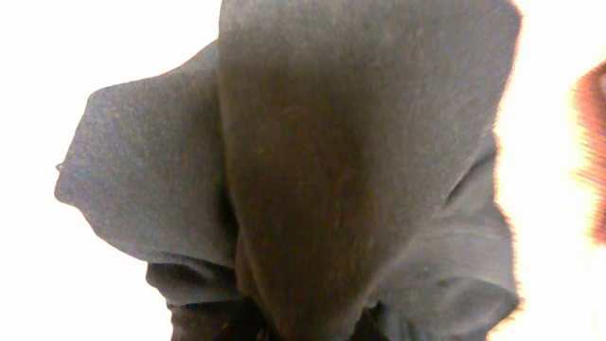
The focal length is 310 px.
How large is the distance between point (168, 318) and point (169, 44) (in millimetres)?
194

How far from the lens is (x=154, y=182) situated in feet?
0.559

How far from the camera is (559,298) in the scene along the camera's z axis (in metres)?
0.238

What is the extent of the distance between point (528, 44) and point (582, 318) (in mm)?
217

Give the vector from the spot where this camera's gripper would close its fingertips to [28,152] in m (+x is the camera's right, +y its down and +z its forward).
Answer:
(-0.186, -0.046, 0.114)

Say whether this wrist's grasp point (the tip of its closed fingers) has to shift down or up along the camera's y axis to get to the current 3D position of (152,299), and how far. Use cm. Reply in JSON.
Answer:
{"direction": "down", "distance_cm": 5.8}

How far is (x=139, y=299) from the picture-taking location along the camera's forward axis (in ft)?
0.712

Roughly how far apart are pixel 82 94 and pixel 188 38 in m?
0.082

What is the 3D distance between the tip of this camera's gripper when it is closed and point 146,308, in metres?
0.177

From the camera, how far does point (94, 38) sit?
208mm

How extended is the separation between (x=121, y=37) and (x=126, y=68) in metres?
0.021

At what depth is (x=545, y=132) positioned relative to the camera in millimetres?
230

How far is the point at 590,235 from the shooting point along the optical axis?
0.775ft

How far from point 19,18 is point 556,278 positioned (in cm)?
43.1

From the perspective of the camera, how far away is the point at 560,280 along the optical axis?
23.7 centimetres

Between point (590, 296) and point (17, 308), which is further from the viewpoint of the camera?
point (590, 296)

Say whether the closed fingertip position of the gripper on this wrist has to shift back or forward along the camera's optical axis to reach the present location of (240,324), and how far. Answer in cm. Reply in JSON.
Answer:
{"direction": "back", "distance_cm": 3.6}

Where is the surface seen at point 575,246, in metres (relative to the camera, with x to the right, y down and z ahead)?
(0.213, 0.060, 0.236)

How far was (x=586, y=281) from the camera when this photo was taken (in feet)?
0.781

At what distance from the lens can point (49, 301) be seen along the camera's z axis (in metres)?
0.215

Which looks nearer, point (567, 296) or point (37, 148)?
point (37, 148)

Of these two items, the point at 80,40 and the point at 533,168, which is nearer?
the point at 80,40

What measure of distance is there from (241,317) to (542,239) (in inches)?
10.39

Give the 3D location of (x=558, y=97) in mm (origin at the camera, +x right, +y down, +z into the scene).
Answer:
(195, -54, 229)

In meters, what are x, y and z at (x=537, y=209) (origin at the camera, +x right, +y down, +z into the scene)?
(0.182, 0.031, 0.233)
